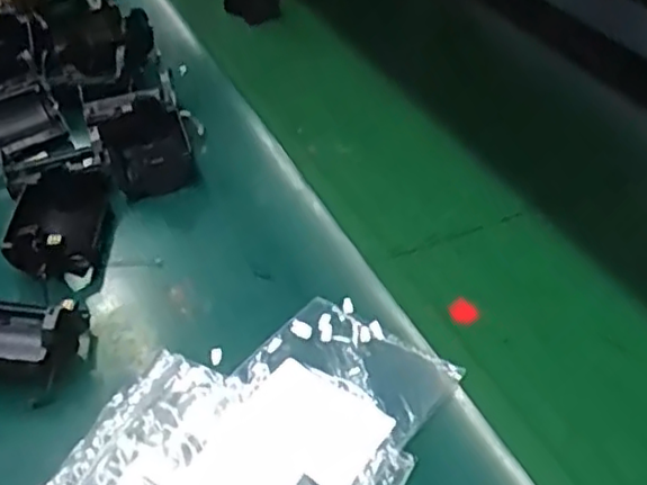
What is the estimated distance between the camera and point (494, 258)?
0.476 metres

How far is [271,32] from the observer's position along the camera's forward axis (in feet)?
2.450

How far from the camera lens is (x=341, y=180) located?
54.5 centimetres

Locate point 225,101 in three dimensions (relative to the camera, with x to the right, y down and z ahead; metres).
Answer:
(-0.080, -0.115, 0.613)

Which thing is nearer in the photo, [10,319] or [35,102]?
[10,319]

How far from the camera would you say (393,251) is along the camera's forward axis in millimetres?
487

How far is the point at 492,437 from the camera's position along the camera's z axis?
0.365 metres

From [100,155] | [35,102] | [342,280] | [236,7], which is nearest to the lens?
[342,280]

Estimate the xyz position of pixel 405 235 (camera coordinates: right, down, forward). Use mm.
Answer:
(54, -5, 498)

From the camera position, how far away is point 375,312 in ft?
1.380

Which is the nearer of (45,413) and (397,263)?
(45,413)

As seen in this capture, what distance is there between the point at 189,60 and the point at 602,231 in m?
0.391

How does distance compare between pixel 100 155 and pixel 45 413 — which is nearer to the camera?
pixel 45 413

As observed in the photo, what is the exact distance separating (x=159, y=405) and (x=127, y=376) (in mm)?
27

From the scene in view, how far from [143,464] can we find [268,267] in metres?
0.148

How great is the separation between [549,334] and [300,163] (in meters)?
0.224

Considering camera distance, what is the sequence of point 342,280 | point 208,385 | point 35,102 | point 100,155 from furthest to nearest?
1. point 35,102
2. point 100,155
3. point 342,280
4. point 208,385

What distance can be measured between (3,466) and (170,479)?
0.297 ft

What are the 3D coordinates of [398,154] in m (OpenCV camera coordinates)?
(0.059, -0.068, 0.587)

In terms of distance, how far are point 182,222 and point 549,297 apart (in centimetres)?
23.5

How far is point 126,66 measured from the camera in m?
0.617

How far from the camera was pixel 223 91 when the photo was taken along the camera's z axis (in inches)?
24.83

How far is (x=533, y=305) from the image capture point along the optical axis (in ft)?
1.456
